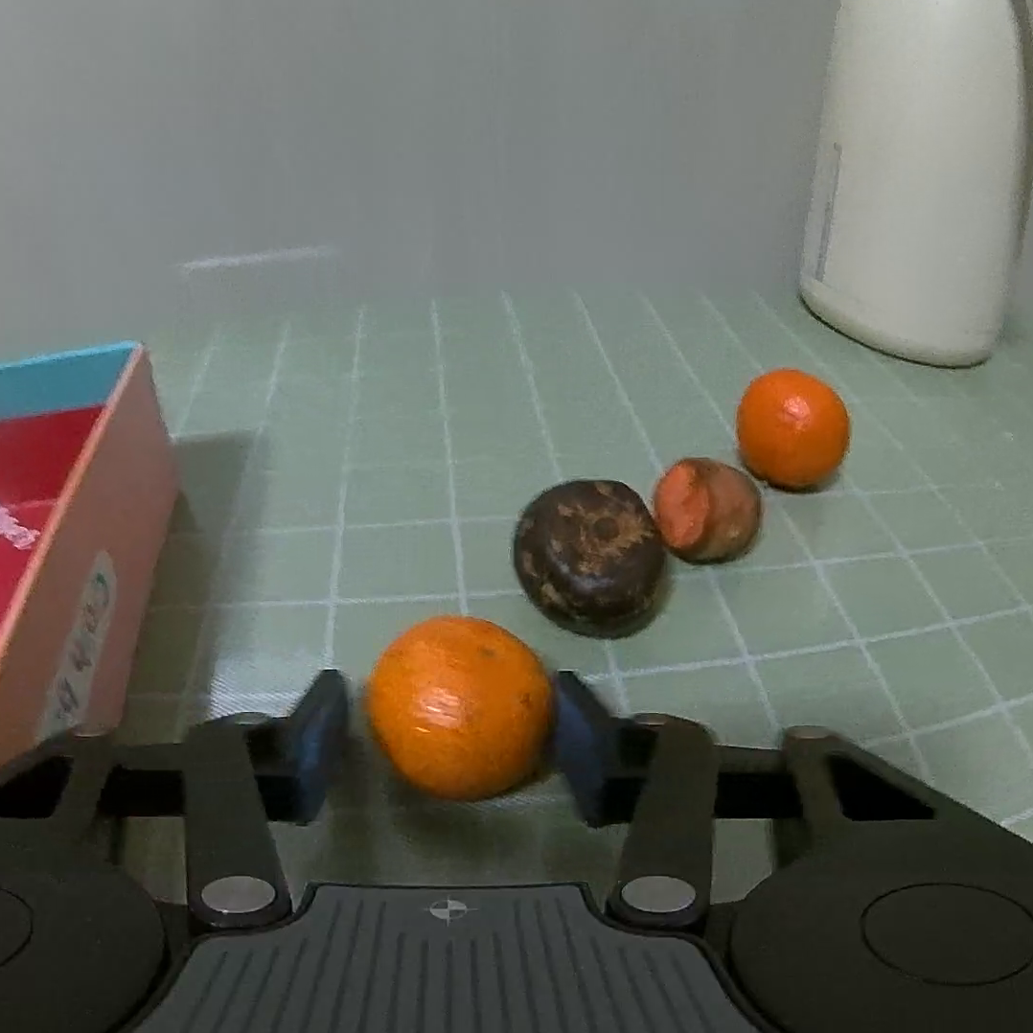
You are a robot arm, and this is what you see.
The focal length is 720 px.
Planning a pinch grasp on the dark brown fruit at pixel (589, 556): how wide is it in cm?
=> Maybe 4.1 cm.
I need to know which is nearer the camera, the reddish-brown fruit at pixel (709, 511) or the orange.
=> It's the orange.
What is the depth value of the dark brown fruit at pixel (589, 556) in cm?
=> About 17.7 cm from the camera.
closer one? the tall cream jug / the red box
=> The red box is closer to the camera.
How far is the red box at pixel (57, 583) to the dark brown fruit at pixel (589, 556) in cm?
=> My estimate is 12.6 cm.
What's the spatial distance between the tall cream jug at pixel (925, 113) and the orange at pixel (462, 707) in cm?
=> It comes to 32.8 cm.
